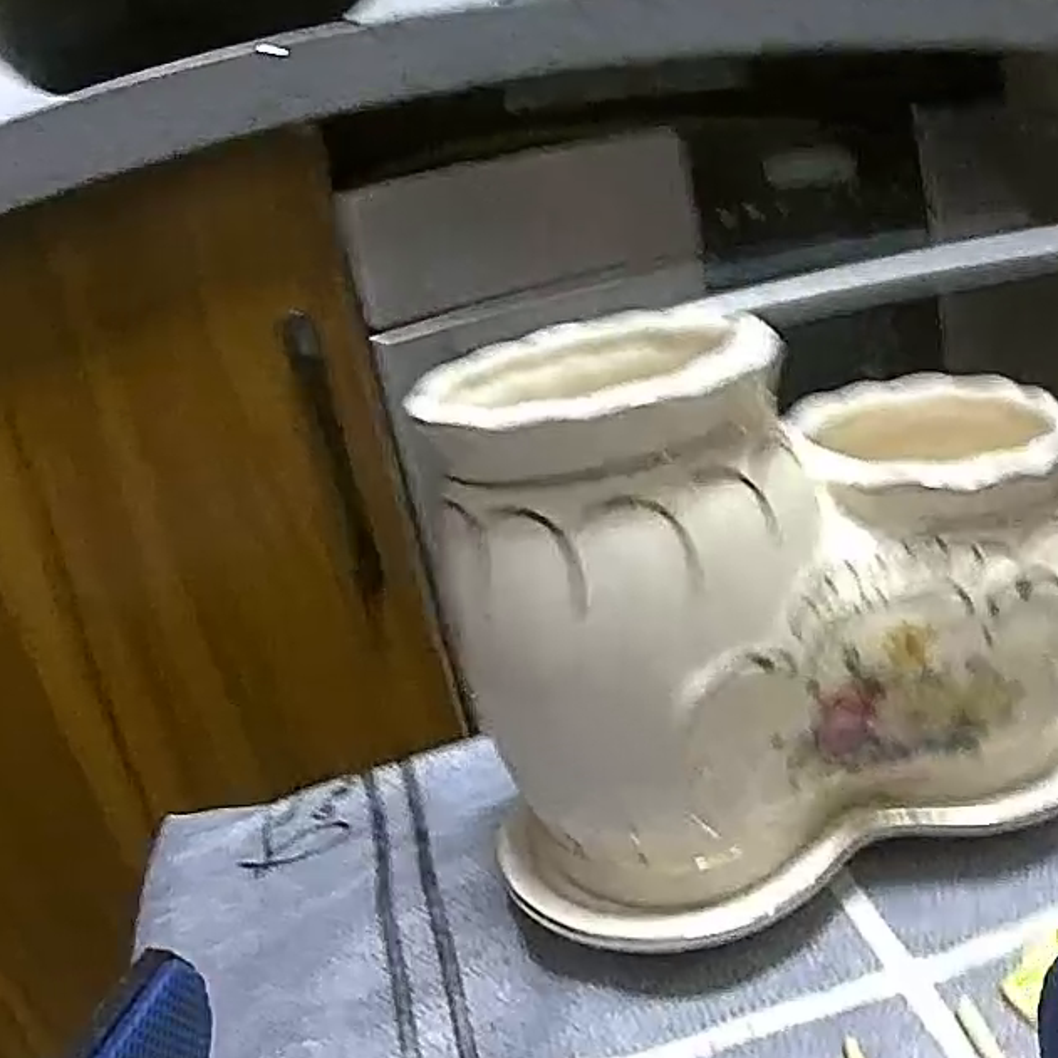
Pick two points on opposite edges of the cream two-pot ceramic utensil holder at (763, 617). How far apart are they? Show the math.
Real span: about 14.8 cm
Edges: (715, 304), (835, 870)
Apparent span = sqrt((835 - 715)^2 + (870 - 304)^2) = 579 px
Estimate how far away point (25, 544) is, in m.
0.45
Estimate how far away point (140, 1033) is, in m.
0.09
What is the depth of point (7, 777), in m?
0.48
